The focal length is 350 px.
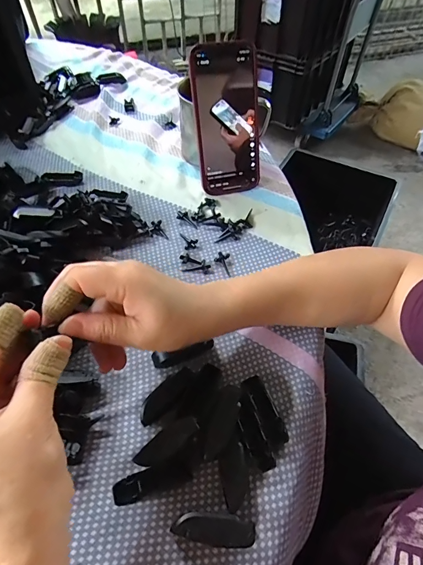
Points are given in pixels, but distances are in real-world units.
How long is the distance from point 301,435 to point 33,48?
88.3cm

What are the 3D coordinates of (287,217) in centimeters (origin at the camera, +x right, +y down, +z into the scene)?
(9.4, -8.0, 43.2)

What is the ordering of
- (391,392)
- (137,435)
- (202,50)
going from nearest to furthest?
(137,435)
(202,50)
(391,392)

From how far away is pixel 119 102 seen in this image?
597 mm

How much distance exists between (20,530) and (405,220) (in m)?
1.806

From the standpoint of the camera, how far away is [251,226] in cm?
41.8

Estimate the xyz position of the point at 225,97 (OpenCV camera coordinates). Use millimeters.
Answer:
(16, -214, 408)

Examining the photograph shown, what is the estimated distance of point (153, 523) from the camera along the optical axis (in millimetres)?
245

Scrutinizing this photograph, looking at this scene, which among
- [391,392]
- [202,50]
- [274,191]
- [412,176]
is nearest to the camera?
[202,50]

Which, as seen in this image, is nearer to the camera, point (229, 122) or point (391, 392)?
point (229, 122)

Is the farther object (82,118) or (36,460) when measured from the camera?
(82,118)

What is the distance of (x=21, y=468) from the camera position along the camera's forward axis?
171 mm

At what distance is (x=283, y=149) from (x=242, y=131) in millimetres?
1747

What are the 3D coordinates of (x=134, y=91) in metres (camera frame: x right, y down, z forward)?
(-0.135, -0.335, 0.616)

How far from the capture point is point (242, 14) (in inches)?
68.03

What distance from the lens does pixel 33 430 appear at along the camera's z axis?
0.183m

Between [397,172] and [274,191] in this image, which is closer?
[274,191]

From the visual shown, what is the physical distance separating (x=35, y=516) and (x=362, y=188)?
1.420 meters

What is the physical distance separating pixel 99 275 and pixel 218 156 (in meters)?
0.265

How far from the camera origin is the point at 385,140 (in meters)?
2.052

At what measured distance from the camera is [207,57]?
38.2cm

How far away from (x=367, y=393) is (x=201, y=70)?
0.479 metres

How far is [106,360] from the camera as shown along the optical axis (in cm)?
26.3
